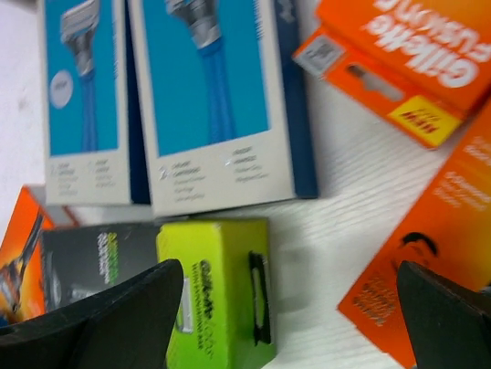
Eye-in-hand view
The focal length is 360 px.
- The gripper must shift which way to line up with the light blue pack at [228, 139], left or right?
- left
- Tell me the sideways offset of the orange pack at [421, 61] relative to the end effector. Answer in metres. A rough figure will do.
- 0.07 metres to the right
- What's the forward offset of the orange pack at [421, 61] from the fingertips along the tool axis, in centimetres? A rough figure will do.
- roughly 9 centimetres
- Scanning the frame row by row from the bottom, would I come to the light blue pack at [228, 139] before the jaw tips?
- no
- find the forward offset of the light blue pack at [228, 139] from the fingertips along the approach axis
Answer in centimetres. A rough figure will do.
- roughly 9 centimetres
